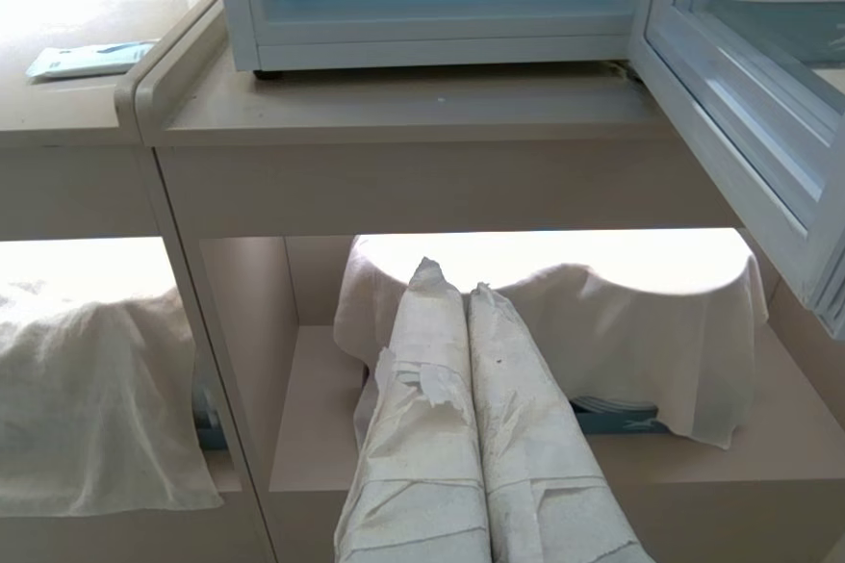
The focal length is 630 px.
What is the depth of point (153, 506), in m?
0.842
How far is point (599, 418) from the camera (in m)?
0.890
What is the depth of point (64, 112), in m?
0.533
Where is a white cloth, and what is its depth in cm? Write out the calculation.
Location: (640, 301)
Opposite edges: (351, 253), (753, 344)
Apparent size = sqrt((753 - 351)^2 + (344 - 253)^2) = 412 px
Physical size: about 53.2 cm
Depth = focal length * physical size / apparent size = 630 * 53.2 / 412 = 81.3 cm
